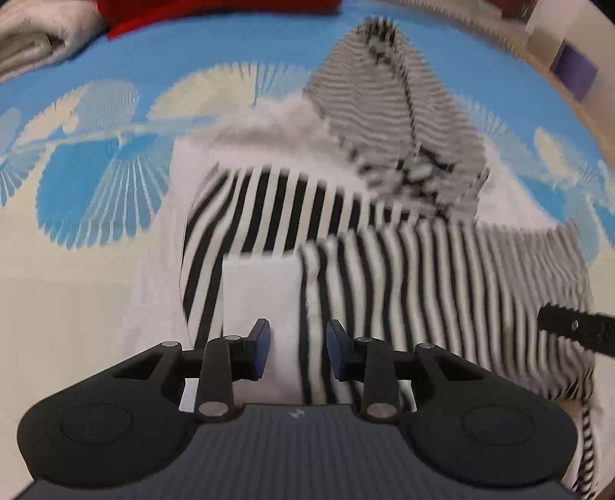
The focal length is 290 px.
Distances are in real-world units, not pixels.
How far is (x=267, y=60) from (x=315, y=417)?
459mm

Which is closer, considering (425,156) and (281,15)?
(425,156)

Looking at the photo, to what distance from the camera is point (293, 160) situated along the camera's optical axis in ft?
0.86

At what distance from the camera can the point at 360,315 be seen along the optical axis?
0.653ft

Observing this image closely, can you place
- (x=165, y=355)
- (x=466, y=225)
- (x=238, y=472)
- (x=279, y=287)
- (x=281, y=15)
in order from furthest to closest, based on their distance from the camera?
(x=281, y=15) → (x=466, y=225) → (x=279, y=287) → (x=165, y=355) → (x=238, y=472)

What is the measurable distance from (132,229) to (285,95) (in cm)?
24.3

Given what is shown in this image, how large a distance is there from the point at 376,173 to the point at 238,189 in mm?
131

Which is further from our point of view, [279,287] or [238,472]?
[279,287]

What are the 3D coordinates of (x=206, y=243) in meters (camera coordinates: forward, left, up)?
(0.221, 0.075, 0.011)

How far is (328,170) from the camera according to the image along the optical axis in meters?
0.26

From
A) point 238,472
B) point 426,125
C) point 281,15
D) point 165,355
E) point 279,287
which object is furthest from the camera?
point 281,15

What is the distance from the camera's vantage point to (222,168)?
0.25 m

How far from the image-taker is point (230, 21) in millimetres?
441

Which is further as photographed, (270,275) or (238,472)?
(270,275)

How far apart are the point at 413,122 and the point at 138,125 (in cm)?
33.8

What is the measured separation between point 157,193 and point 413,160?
25.5cm

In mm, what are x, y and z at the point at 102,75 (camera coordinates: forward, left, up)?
(343, 359, 326)

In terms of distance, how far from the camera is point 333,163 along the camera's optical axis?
26.5cm

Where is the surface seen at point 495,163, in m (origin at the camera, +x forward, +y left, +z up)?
(0.309, -0.266, 0.127)

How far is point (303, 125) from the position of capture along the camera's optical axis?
0.856 feet

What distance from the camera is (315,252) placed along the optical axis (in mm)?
221

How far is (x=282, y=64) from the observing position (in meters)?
0.36

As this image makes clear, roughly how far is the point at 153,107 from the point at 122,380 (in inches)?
14.18
